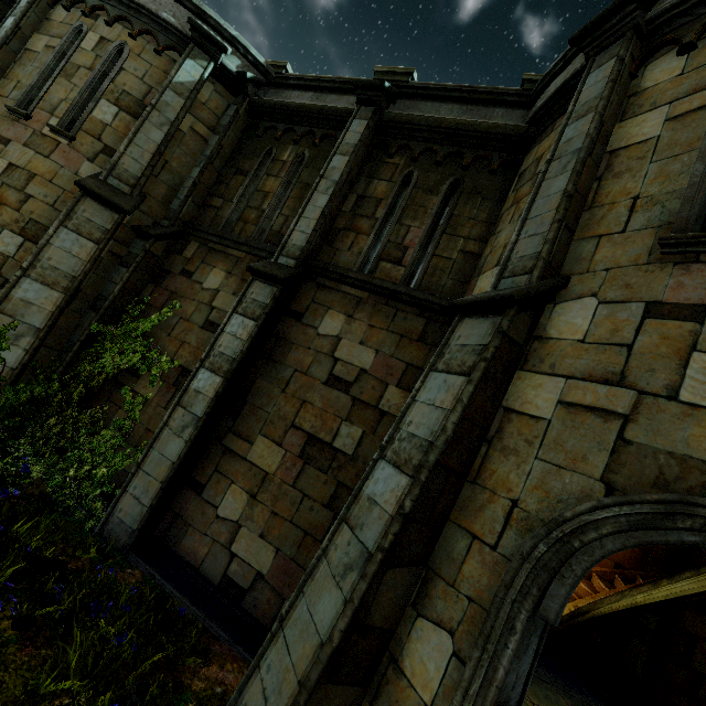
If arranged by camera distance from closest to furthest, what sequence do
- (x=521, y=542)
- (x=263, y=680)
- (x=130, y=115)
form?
1. (x=521, y=542)
2. (x=263, y=680)
3. (x=130, y=115)

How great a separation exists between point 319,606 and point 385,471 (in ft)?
4.61

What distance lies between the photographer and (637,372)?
9.98 feet

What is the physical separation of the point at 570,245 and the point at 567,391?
75.1 inches

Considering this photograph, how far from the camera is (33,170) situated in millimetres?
7355

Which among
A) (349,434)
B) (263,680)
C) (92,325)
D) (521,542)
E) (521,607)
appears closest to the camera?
(521,607)

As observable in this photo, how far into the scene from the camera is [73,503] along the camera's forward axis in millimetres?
5957

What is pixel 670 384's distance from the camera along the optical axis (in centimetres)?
286

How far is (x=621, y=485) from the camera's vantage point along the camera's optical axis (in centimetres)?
274

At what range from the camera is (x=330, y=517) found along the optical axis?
5.32 metres

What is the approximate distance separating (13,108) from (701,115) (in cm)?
1170

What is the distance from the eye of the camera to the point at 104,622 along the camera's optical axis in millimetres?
3875

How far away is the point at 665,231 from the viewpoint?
344 cm

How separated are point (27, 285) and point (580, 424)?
9.08 meters

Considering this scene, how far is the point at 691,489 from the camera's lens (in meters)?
2.50

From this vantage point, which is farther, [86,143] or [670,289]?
[86,143]

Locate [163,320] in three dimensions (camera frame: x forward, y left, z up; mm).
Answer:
(7629, 4089, 703)

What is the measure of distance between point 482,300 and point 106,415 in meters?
7.17

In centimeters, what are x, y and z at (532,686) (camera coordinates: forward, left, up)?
(741, -376, -701)

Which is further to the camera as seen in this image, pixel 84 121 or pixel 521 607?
pixel 84 121

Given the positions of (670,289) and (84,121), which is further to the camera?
(84,121)

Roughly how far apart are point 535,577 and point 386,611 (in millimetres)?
1418

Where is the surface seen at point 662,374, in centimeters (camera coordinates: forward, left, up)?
(292, -256, -18)
